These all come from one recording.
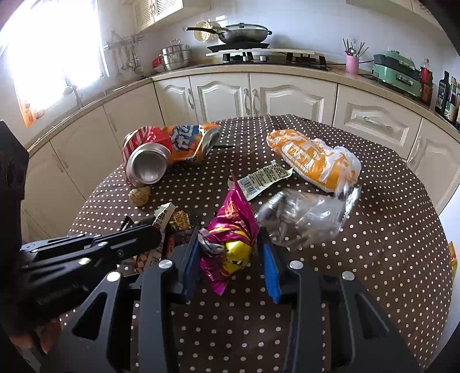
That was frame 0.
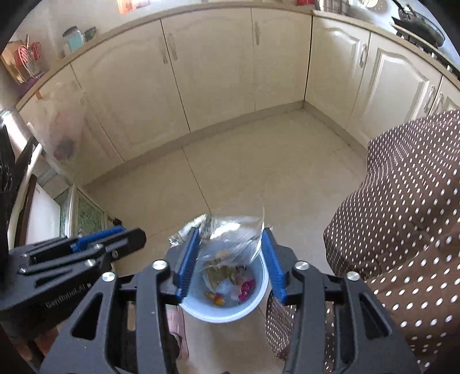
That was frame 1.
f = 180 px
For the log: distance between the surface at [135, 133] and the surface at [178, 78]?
35.8 cm
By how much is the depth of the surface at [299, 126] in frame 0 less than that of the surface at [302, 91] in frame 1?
75.7 cm
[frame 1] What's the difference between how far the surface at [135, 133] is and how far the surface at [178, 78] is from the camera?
11.2 cm
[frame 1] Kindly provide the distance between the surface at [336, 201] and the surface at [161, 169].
92.5 cm
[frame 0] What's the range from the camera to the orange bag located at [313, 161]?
17.9 cm
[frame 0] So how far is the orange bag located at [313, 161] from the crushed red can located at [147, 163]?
20.0 cm
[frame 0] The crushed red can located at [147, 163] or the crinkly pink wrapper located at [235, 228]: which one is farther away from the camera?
the crushed red can
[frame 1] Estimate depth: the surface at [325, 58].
73.9 cm
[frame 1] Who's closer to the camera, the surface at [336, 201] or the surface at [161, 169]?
the surface at [336, 201]
